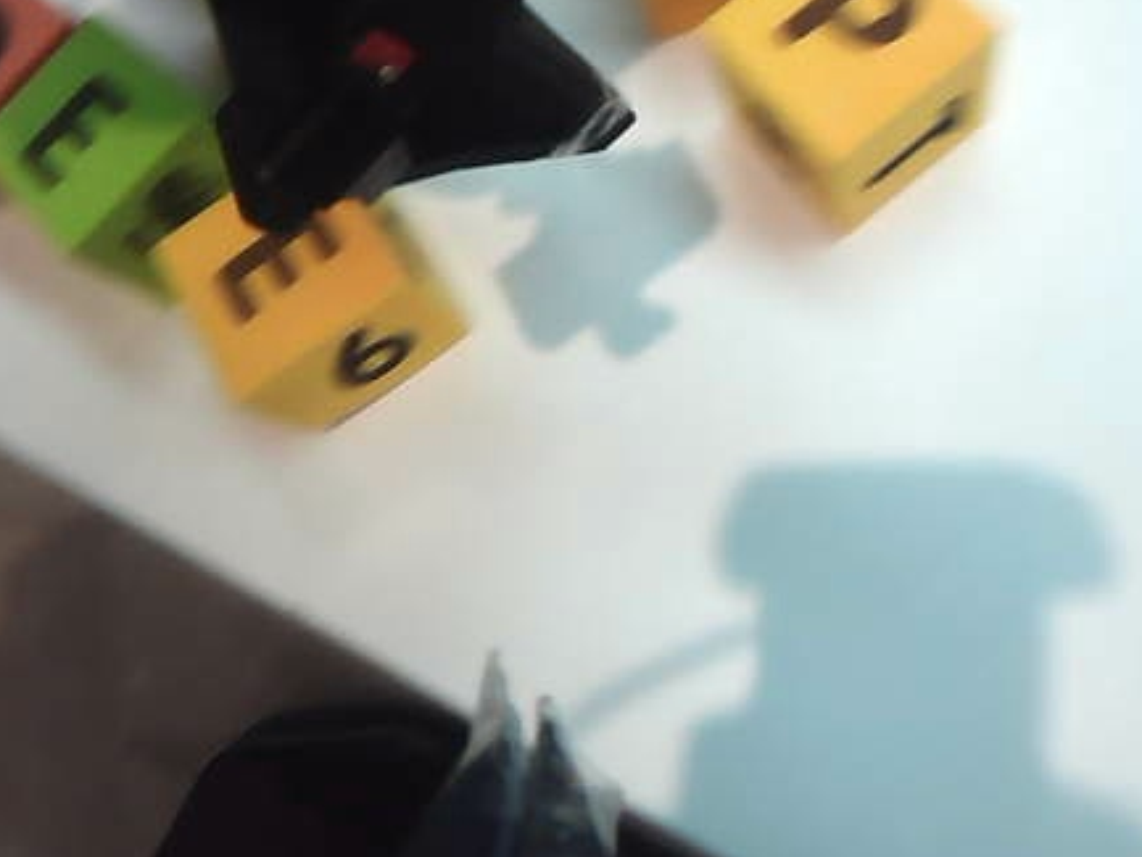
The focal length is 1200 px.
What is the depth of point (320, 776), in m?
1.00
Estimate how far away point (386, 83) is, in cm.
16.8
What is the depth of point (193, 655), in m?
1.16
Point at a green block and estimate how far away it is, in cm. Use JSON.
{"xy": [101, 146], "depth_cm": 32.0}
